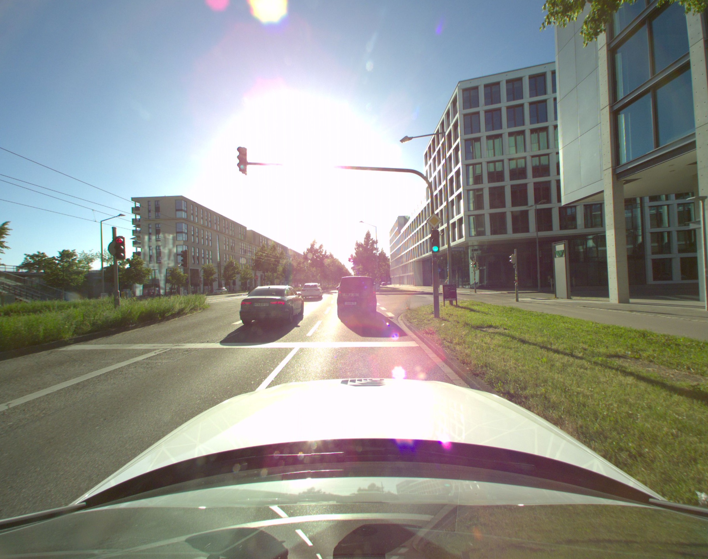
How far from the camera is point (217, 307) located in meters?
17.2

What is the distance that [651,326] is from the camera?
822 cm

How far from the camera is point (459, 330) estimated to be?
6925 millimetres

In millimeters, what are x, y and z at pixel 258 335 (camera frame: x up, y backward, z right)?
(-1673, -7873, -2980)

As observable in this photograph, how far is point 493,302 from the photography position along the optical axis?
17.2m

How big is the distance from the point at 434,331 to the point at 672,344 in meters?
5.20

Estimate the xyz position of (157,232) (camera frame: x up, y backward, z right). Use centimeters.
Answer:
(1146, -6799, -5170)

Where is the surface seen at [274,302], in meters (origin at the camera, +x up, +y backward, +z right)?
(-0.78, -8.71, -2.77)

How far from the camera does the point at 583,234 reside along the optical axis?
33252mm

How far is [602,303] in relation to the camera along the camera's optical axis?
45.8 ft

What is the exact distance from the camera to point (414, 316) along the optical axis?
398 inches

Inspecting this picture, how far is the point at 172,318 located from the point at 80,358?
20.7 feet

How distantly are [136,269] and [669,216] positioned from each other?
234 feet

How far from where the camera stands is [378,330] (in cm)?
823

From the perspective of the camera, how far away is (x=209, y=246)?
7997 centimetres

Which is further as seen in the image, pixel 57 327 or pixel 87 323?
pixel 87 323

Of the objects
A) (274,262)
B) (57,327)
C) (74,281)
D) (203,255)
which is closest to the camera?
(57,327)

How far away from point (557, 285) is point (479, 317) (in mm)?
15133

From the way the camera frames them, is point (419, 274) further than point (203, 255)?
No

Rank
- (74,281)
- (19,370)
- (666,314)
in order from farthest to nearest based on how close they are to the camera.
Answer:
(74,281), (666,314), (19,370)

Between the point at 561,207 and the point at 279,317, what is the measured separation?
125ft

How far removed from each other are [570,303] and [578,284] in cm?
2796
